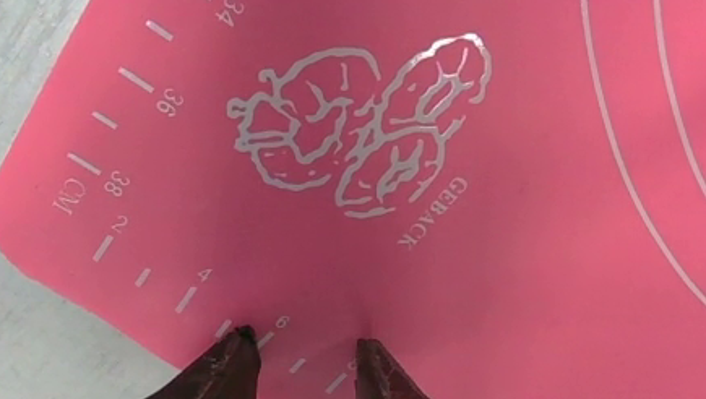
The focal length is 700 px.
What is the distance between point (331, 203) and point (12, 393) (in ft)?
0.278

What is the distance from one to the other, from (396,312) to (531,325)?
29 millimetres

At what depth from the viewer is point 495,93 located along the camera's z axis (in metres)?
0.127

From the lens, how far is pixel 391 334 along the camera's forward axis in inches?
5.83

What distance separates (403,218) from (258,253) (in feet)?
0.096

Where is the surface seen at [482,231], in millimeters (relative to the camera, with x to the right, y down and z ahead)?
(25, 6, 139)

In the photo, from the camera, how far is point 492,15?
0.400 ft

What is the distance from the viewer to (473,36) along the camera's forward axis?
12.3cm

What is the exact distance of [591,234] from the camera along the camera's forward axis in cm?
14.1

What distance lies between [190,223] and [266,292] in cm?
2.1

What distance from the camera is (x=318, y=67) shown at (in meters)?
0.124

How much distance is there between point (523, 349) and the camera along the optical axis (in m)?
0.152

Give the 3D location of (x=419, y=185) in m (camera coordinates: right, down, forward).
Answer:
(0.012, -0.002, 0.134)

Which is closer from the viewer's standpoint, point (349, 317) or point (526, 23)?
point (526, 23)

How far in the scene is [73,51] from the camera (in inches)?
4.73

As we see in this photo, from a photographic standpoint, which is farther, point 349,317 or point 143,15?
point 349,317

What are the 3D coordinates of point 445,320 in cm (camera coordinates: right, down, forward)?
(1.9, 2.6, 14.7)

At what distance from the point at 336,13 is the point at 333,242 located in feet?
0.141

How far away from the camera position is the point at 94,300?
0.461 feet

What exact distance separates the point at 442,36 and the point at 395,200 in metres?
0.031
